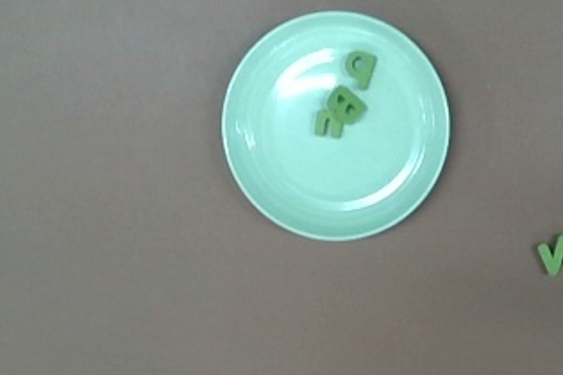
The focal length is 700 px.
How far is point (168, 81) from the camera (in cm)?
63.2
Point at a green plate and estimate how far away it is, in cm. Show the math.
Position in the image: (349, 184)
Edge pixels: (222, 126), (449, 126)
Size in the image = 449 - 222 = 227 px
True size ≈ 20.0 cm
Depth = focal length × true size / size in the image = 700 × 20.0 / 227 = 61.7 cm
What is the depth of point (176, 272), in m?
0.66
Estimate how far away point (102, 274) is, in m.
0.66
